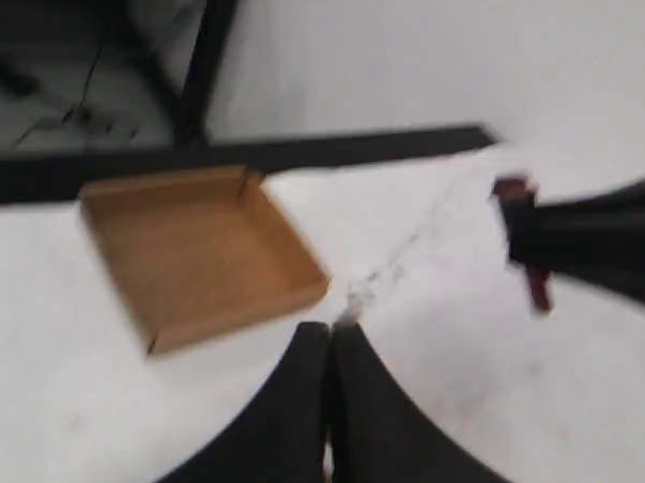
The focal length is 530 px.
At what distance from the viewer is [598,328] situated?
1.803 ft

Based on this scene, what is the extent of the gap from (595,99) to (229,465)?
0.779 metres

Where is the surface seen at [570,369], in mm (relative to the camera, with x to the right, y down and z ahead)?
(229, 117, 500)

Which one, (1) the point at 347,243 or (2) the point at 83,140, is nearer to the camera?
(1) the point at 347,243

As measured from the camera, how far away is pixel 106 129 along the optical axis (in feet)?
4.672

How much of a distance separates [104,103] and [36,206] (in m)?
1.209

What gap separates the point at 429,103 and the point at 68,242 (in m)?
0.655

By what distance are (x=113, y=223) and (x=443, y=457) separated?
0.390 metres

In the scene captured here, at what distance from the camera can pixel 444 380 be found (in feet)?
1.441

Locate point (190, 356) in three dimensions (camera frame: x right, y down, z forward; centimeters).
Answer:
(-9.1, 7.9, 37.1)

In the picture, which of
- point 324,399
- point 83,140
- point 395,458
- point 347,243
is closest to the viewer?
point 395,458

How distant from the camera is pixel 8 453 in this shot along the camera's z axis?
29.9 cm

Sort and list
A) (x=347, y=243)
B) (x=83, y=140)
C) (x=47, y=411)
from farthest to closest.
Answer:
(x=83, y=140), (x=347, y=243), (x=47, y=411)

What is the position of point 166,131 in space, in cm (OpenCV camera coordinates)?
(-44.8, -31.5, 150.1)

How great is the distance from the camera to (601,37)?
0.678m

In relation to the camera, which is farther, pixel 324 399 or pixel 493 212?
pixel 493 212

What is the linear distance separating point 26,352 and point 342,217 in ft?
0.951

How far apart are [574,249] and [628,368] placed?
0.375 m

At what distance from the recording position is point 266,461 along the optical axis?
0.068 m

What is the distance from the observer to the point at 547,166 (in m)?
0.723

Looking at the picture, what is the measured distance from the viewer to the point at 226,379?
37.1 cm

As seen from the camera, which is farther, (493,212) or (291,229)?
(493,212)

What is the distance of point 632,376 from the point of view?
1.714ft
